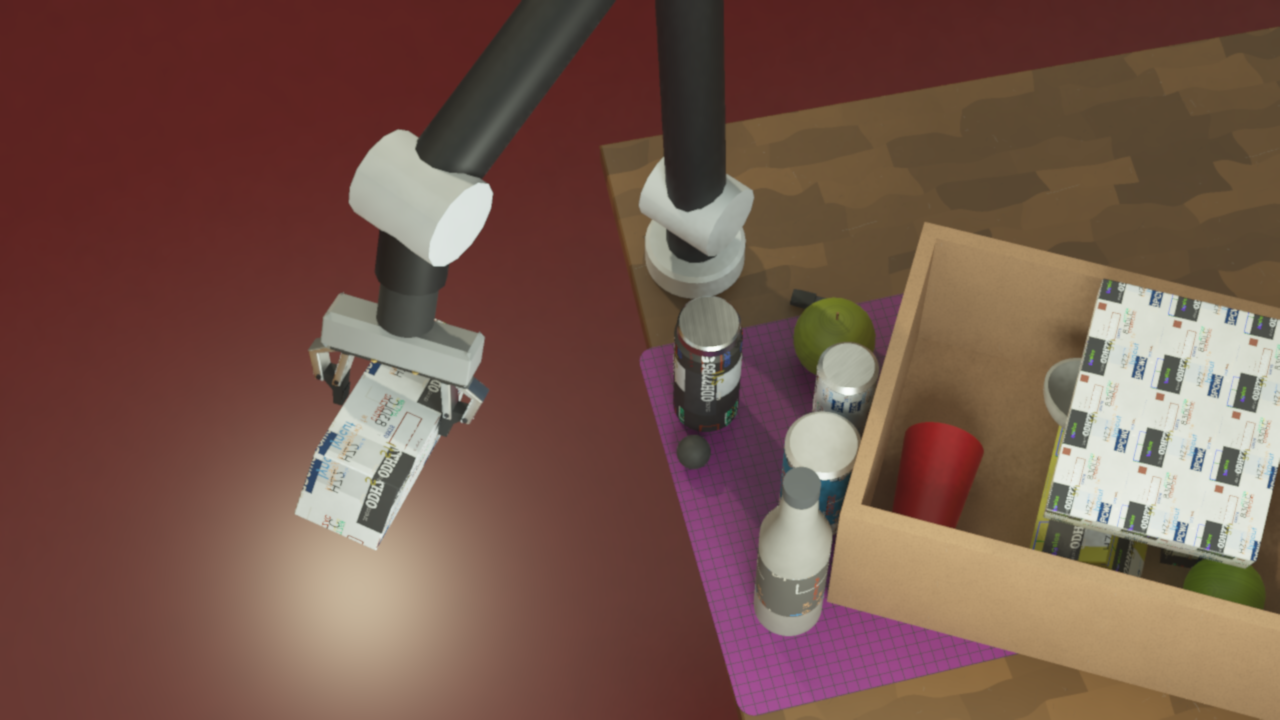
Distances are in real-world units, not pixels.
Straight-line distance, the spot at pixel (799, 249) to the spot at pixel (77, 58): 1.40 m.
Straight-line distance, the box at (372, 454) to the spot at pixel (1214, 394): 0.69 m.
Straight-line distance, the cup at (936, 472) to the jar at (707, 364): 0.22 m.
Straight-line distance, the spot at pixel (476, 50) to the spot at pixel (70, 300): 0.66 m.
